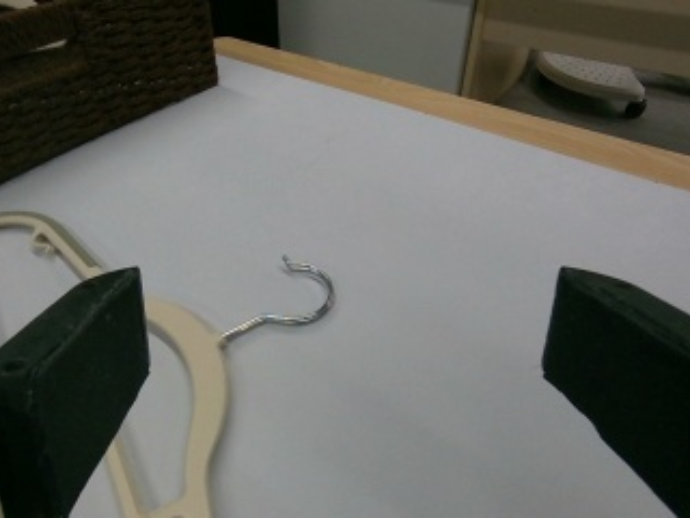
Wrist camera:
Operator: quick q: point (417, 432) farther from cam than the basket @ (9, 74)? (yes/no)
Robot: no
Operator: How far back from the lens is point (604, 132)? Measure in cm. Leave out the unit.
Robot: 162.2
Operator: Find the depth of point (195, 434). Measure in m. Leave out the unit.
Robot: 0.222
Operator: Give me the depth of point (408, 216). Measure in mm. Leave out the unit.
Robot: 351
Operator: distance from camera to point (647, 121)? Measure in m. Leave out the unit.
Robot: 1.665
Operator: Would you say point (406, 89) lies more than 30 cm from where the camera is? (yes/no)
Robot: yes
